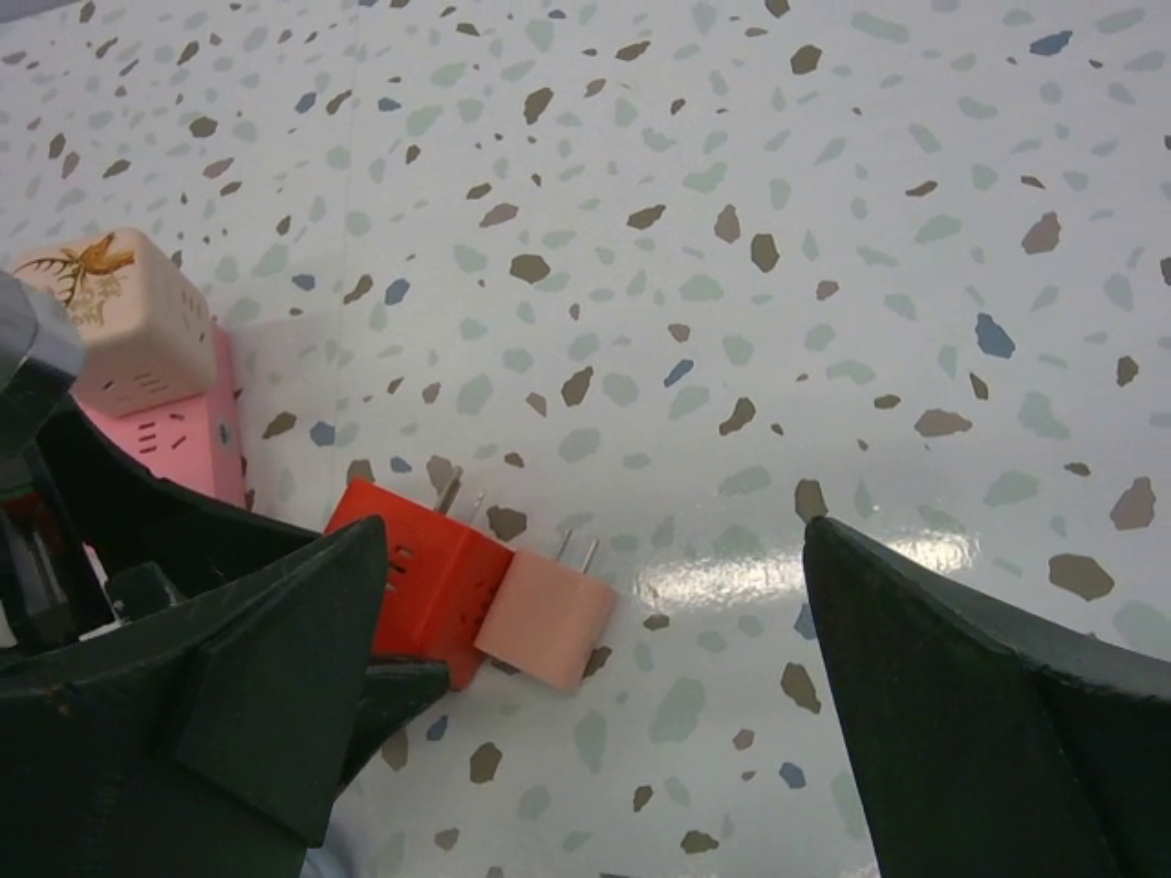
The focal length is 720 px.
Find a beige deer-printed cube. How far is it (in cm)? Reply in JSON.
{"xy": [139, 315], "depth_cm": 28.6}
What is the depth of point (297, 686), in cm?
10.7
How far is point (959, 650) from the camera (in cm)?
8.5
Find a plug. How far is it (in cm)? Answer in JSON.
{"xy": [445, 567], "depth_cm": 25.1}
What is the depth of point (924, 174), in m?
0.324
